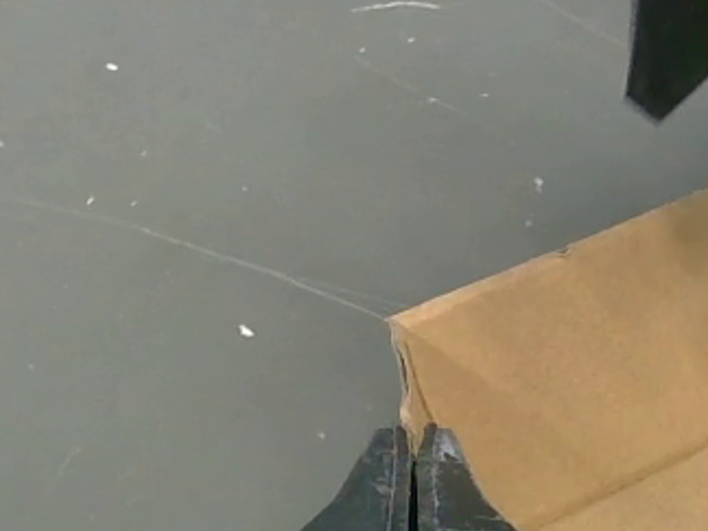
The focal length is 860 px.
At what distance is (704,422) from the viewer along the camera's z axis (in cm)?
20.4

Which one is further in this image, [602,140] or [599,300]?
[602,140]

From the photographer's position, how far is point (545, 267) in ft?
0.594

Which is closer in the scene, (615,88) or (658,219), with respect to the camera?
(658,219)

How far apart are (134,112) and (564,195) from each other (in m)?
0.197

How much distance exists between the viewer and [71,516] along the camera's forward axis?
10.11 inches

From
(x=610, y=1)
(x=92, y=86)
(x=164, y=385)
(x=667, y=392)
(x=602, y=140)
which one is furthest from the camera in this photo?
(x=92, y=86)

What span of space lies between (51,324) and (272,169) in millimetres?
100

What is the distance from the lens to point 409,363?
178 mm

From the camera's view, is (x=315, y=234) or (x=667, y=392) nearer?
(x=667, y=392)

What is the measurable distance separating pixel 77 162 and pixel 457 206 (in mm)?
170

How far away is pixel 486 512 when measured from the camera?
10.1 cm

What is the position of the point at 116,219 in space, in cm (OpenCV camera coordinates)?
(-9.2, -1.7, 34.3)

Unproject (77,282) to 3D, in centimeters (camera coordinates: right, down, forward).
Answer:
(-10.2, 0.7, 32.4)

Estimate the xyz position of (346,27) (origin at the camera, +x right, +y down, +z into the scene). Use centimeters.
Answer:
(-0.3, -10.5, 39.0)

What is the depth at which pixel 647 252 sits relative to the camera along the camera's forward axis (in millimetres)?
186

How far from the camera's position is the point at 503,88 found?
33.7 centimetres

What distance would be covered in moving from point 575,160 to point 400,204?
0.064 metres

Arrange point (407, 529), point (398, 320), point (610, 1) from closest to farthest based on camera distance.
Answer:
point (407, 529)
point (398, 320)
point (610, 1)

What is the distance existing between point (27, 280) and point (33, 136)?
8.9 centimetres

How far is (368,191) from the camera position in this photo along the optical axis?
317 mm

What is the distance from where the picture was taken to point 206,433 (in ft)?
0.867

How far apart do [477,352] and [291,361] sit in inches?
4.11
